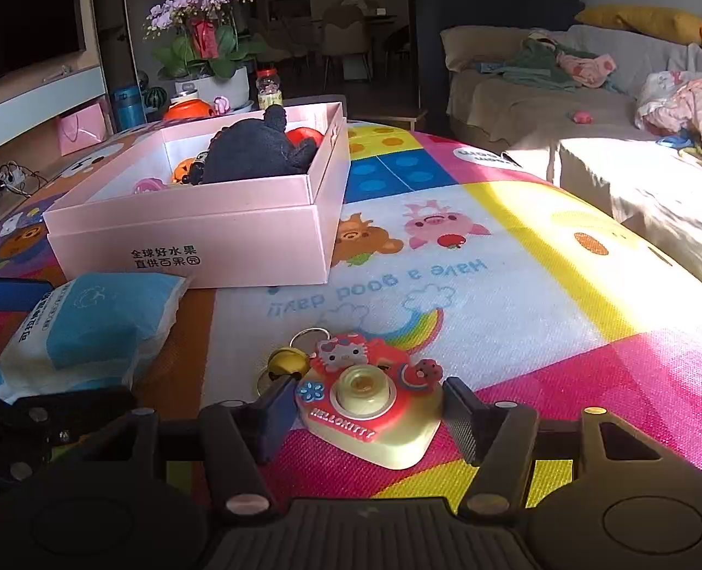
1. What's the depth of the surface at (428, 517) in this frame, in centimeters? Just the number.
5.2
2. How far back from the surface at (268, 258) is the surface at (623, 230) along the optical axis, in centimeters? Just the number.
4.1
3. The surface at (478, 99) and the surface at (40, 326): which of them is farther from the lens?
surface at (478, 99)
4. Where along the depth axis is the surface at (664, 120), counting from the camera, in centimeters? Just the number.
70.2
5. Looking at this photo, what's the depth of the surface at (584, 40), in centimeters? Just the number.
142.0
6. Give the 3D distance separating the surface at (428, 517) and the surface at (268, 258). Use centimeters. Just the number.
19.0
